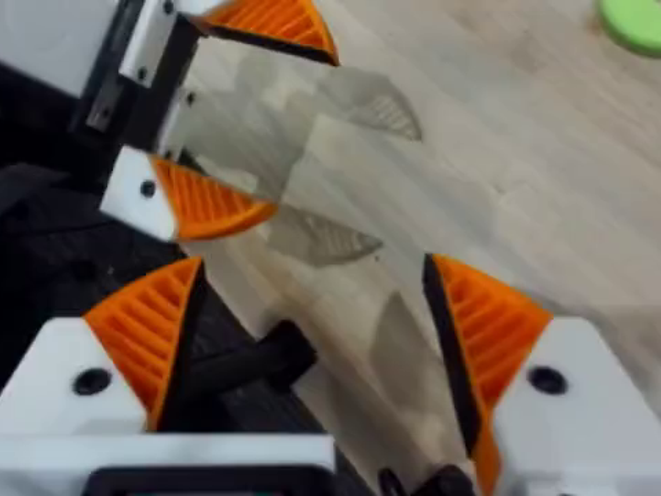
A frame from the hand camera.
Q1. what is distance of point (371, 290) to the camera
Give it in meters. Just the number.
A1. 0.415

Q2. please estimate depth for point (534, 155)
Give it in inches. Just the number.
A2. 14.7

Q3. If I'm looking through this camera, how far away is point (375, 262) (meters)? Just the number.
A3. 0.414

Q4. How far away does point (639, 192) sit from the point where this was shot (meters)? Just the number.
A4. 0.348

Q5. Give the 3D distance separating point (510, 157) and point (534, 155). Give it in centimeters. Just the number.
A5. 1.7

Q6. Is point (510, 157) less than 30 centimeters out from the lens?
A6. Nope.

